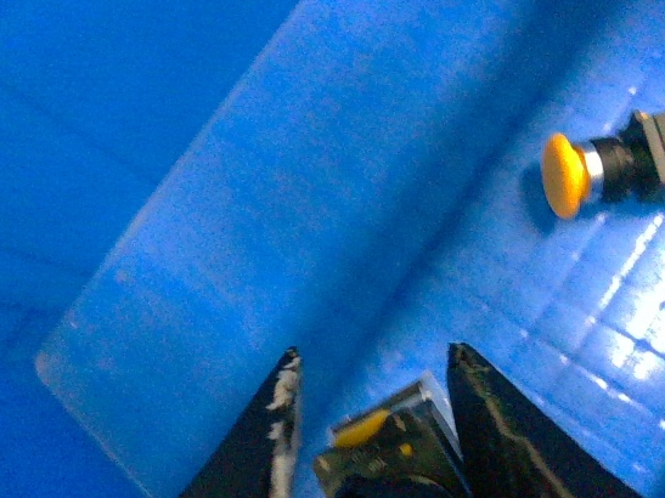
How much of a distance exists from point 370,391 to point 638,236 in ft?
0.482

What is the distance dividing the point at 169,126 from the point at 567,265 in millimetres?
217

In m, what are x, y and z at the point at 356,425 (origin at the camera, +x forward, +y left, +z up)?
(0.111, -0.006, -0.040)

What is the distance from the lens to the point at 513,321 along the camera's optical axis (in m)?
0.231

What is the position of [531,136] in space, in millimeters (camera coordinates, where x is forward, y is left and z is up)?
(252, -103, 58)

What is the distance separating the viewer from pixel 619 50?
253 mm

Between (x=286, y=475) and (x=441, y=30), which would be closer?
(x=286, y=475)

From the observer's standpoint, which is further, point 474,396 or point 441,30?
point 441,30

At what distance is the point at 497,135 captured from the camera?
10.12 inches

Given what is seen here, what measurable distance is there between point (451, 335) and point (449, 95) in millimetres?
132

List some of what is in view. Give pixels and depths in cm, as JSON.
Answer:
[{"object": "box floor", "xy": [300, 193], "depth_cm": 27.2}, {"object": "red button", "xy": [396, 453], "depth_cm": 9.8}]

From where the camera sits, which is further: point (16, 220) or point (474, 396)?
point (16, 220)

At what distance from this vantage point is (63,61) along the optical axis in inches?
7.78

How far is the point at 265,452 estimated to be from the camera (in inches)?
2.76

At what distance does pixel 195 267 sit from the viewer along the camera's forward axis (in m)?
0.271

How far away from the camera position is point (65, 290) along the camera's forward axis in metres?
0.269

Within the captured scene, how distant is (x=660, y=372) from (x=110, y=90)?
0.276 metres

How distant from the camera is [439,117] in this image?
0.877ft
